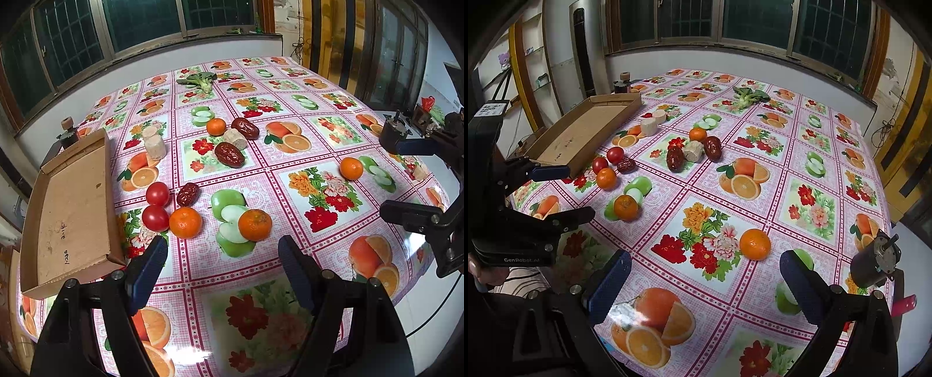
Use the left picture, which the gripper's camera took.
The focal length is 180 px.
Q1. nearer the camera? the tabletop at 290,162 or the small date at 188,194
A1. The small date.

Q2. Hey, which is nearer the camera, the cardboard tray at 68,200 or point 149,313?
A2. Point 149,313.

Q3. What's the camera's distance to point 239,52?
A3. 44.8 in.

